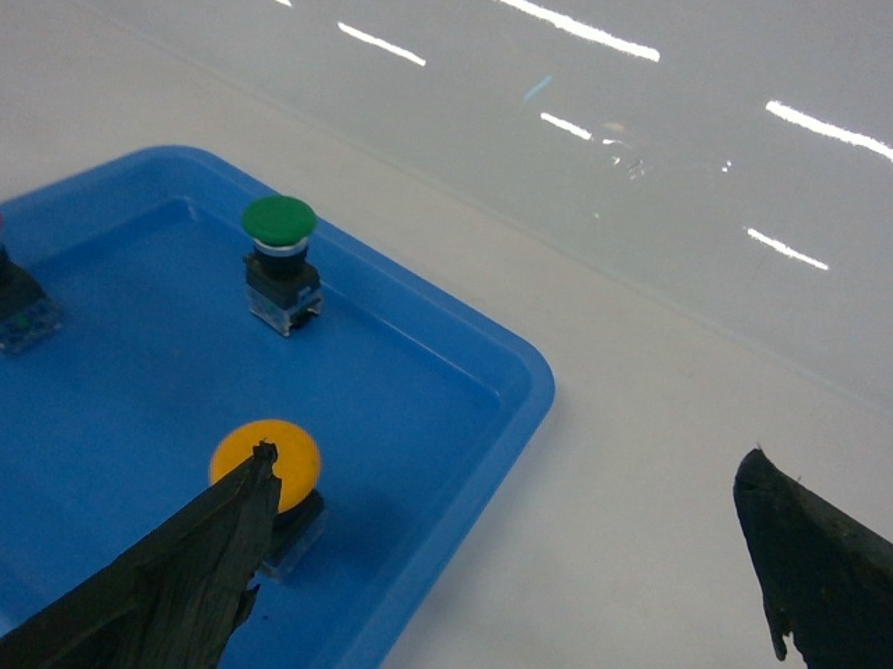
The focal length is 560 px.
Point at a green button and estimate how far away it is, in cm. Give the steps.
Position in the image: (276, 219)
Endpoints: (243, 220), (316, 220)
Size in the image = 316 - 243 = 73 px
True size ≈ 3.6 cm
Distance = focal length × true size / size in the image = 560 × 3.6 / 73 = 27.6 cm
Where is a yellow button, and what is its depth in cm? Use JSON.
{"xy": [299, 463], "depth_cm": 20.0}
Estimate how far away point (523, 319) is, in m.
0.383
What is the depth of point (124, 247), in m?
0.357
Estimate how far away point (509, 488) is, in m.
0.294
